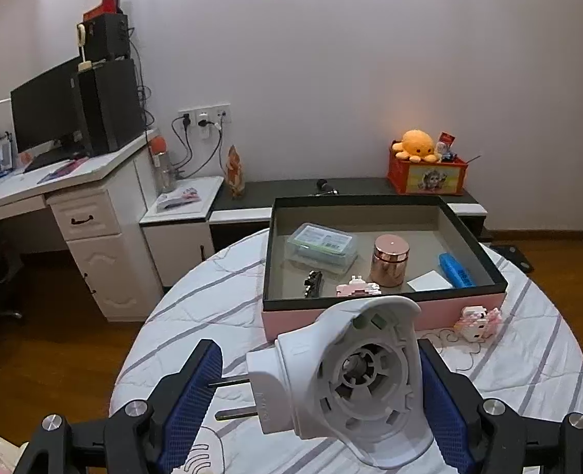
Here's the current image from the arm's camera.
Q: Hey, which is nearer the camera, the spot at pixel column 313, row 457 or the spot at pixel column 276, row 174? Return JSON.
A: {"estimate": "spot at pixel column 313, row 457"}
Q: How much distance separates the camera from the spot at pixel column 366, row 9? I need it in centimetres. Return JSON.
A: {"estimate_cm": 108.5}
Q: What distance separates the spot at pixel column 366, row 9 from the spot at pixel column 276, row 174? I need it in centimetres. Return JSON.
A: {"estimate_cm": 89.4}
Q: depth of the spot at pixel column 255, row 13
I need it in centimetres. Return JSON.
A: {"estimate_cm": 110.4}
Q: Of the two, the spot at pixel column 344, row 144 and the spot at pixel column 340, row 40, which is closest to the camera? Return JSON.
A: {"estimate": "spot at pixel column 340, row 40"}
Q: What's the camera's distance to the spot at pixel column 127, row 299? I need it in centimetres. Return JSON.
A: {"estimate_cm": 122.1}
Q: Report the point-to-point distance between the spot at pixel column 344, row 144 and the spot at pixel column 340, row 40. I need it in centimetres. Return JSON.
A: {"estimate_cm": 49.4}
